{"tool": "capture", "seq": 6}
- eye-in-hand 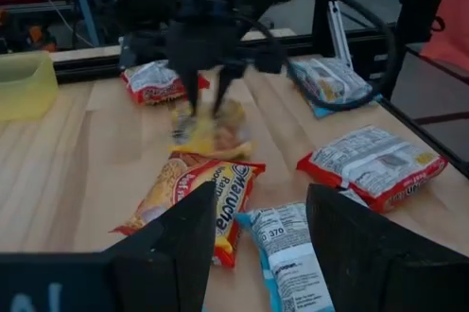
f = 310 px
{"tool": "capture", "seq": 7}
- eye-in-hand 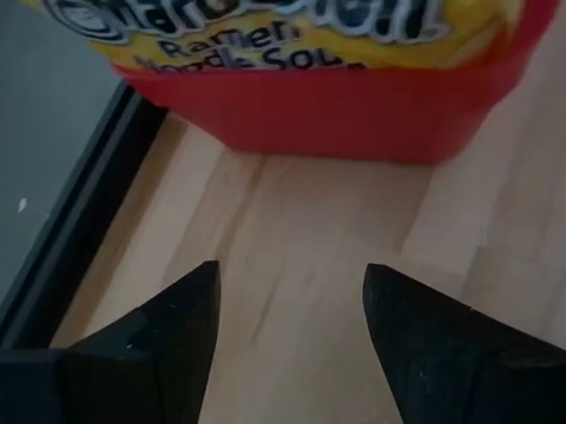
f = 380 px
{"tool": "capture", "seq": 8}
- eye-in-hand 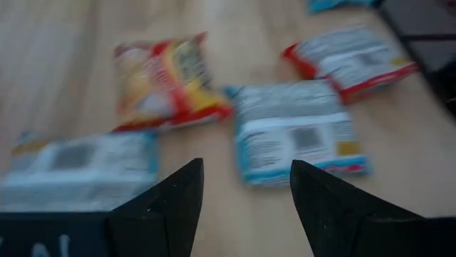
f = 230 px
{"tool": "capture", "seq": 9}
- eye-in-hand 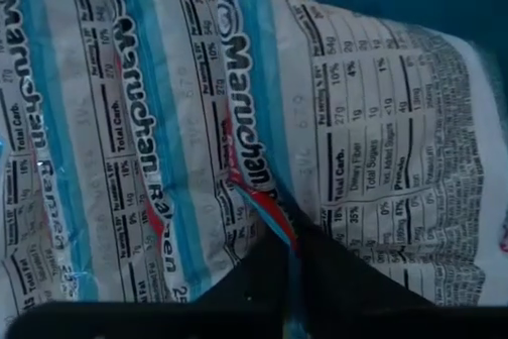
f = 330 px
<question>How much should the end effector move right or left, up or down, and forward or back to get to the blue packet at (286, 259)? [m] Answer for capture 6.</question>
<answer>right by 0.028 m, down by 0.116 m, forward by 0.104 m</answer>
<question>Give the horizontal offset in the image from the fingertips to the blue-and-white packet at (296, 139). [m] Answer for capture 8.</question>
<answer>right by 0.053 m</answer>
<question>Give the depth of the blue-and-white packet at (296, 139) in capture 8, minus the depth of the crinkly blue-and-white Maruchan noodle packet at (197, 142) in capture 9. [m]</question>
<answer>0.129 m</answer>
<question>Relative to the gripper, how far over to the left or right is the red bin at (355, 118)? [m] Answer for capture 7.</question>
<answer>right by 0.017 m</answer>
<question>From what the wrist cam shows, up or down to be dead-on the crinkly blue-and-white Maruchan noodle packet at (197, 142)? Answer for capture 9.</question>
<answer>up</answer>
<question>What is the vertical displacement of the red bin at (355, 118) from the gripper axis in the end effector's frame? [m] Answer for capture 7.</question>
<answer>up by 0.044 m</answer>
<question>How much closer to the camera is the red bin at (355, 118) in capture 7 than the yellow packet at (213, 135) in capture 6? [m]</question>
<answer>0.272 m</answer>
